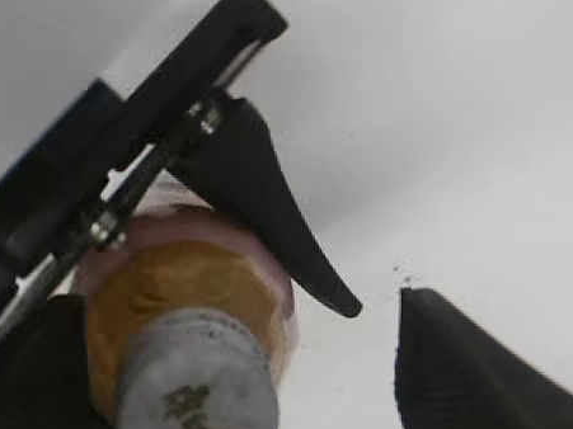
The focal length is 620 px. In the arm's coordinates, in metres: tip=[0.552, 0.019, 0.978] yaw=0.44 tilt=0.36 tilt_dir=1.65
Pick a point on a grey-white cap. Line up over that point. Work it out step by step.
Grey-white cap: at (197, 404)
Spot straight below the gripper: (247, 339)
Offset right in the picture ≈ -0.012 m
Offset up in the picture ≈ -0.003 m
Picture right, in the arm's axes = (cos(yaw), sin(yaw)) = (cos(0.44), sin(0.44)) = (0.905, 0.426)
Picture up, in the arm's axes = (-sin(yaw), cos(yaw)) = (-0.426, 0.905)
Move = offset right × picture right + offset up × picture up = -0.012 × (0.905, 0.426) + (-0.003) × (-0.426, 0.905) = (-0.010, -0.008) m
Goal = tip + move = (0.552, 0.019) + (-0.010, -0.008) = (0.542, 0.011) m
Length of the move = √((-0.010)² + (-0.008)²) = 0.013 m
Already lined up (within 0.02 m)? 0.013 < 0.02, so yes
